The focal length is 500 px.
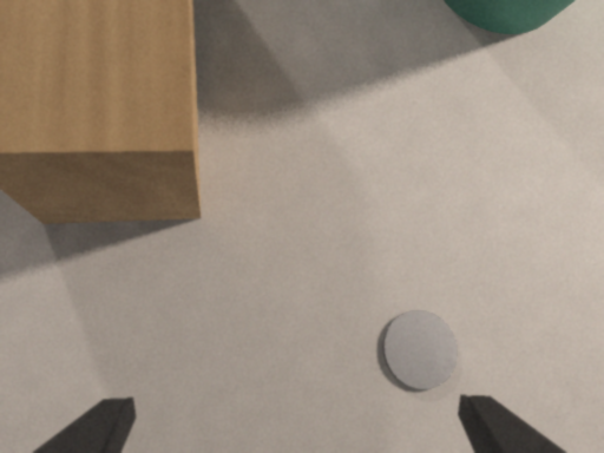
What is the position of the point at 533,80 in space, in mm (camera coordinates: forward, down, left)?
(201, -59, -93)

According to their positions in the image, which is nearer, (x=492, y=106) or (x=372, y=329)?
(x=372, y=329)

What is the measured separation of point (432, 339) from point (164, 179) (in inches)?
3.87

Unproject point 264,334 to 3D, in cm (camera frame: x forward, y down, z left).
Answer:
(15.7, 3.4, 1.2)

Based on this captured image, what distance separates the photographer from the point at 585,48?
0.21m

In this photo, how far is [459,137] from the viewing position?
7.40 inches

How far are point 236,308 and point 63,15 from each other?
0.303 ft

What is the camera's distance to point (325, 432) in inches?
5.99

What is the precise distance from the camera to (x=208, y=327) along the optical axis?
15.5cm

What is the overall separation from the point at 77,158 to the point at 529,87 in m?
0.17

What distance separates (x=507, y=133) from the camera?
0.19 m

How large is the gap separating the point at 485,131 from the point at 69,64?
0.14 meters

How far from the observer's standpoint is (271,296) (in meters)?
0.16

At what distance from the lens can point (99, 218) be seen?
15.5 centimetres

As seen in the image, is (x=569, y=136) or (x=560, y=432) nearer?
(x=560, y=432)

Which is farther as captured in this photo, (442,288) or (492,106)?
(492,106)

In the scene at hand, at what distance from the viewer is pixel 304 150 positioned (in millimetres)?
176
